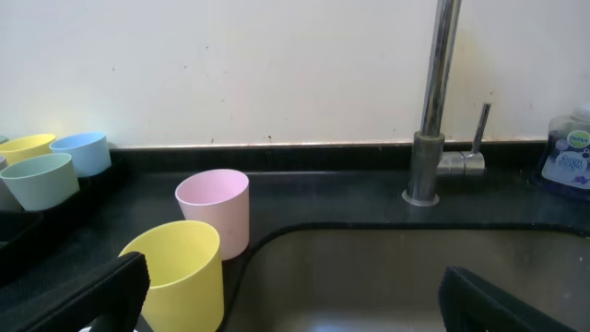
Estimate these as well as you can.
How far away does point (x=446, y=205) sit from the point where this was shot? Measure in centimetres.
39.8
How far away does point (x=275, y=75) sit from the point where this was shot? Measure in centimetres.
46.3
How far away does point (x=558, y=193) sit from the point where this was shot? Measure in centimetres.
41.5
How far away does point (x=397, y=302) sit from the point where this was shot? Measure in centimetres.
28.3
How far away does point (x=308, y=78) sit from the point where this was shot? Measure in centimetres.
46.2
